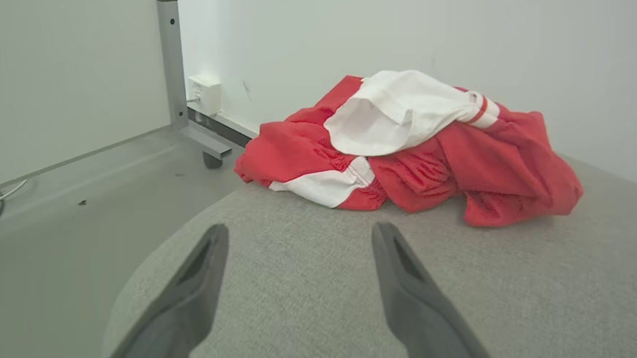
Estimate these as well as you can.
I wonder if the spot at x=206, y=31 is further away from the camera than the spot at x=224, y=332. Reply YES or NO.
YES
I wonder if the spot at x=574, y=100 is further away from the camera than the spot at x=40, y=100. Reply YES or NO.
NO
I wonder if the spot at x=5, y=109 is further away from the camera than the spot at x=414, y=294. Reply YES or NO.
YES
